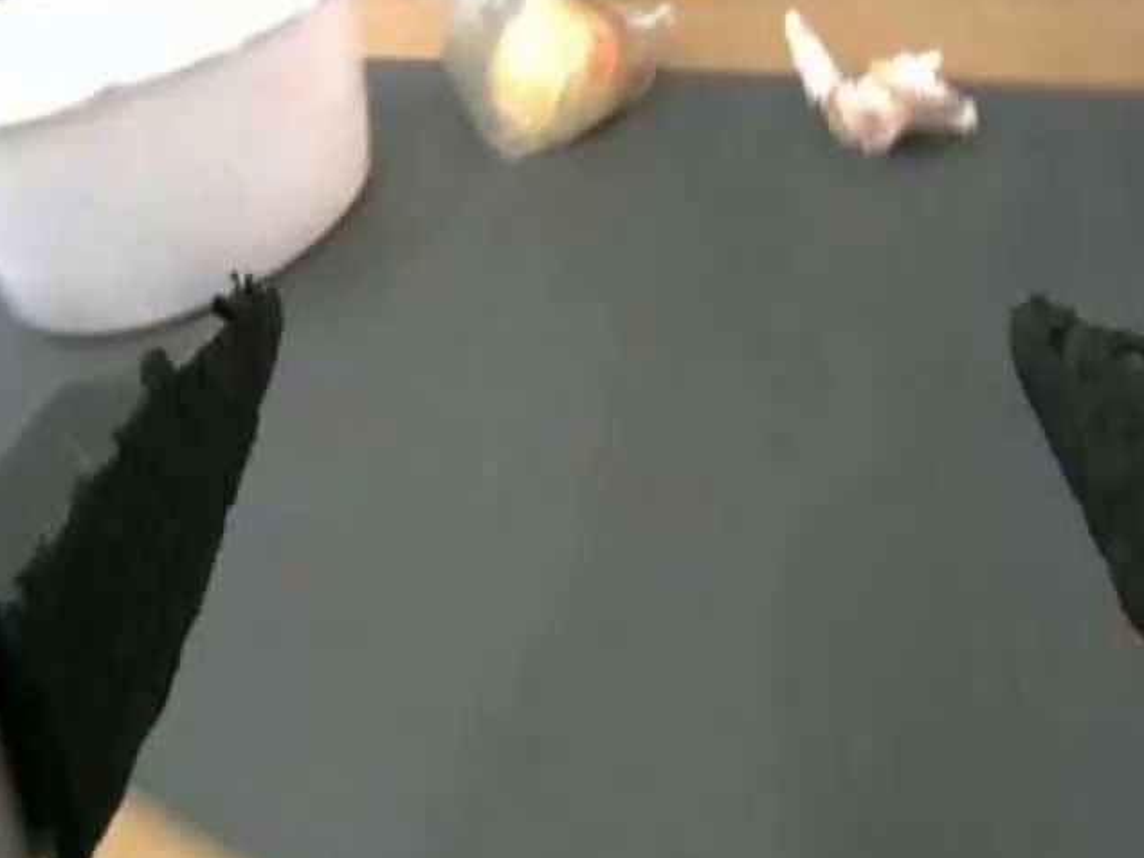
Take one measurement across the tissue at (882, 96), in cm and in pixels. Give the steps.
Real size ≈ 8.5 cm
Edges: (795, 71), (975, 124)
Apparent size = √((975 − 795)² + (124 − 71)²) = 188 px
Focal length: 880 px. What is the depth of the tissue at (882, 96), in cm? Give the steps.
Depth = focal length × real size / apparent size = 880 × 8.5 / 188 = 39.8 cm
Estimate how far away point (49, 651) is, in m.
0.075
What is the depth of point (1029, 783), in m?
0.205
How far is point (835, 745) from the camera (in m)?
0.218
